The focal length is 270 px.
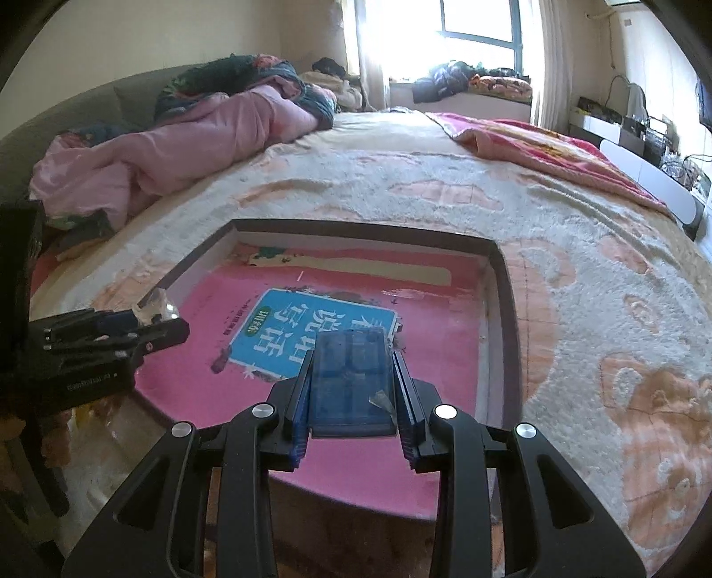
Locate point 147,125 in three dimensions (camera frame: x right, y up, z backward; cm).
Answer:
(-84.4, 68.4, -71.4)

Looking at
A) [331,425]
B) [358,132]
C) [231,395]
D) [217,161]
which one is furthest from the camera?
[358,132]

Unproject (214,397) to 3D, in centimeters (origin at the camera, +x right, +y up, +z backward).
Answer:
(-10.0, -7.6, -16.8)

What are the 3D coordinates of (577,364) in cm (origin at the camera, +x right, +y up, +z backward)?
(17.9, -5.8, -15.7)

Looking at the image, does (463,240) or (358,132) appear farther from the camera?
(358,132)

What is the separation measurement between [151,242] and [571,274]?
61.9 cm

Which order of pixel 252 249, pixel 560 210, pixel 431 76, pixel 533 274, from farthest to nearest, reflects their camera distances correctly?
1. pixel 431 76
2. pixel 560 210
3. pixel 252 249
4. pixel 533 274

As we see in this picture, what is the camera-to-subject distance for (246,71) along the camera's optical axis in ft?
2.78

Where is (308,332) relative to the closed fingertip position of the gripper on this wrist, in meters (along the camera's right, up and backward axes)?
(-0.035, 0.006, -0.076)

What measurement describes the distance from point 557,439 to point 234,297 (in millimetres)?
293

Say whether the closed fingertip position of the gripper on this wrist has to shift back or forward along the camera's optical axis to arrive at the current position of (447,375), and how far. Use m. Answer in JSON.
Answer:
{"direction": "forward", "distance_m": 0.041}

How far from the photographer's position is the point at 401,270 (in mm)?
256

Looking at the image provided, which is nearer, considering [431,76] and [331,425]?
[331,425]

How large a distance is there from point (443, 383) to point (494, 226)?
245 mm

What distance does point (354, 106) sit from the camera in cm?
181.3

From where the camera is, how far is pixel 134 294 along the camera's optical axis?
0.903 ft

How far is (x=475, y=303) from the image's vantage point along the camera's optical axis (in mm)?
218

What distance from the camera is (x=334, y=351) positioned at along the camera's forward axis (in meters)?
0.10

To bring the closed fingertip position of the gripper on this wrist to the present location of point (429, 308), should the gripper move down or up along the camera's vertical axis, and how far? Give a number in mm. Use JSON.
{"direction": "up", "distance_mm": 23}

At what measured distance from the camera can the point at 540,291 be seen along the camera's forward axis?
224 mm

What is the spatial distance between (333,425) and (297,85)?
3.786 feet

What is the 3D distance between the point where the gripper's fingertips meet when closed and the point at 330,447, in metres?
0.06

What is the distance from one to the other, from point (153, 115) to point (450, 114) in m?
1.41

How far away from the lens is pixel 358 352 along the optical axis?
0.10 m

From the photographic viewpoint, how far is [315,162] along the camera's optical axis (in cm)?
57.2

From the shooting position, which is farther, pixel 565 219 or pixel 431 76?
pixel 431 76
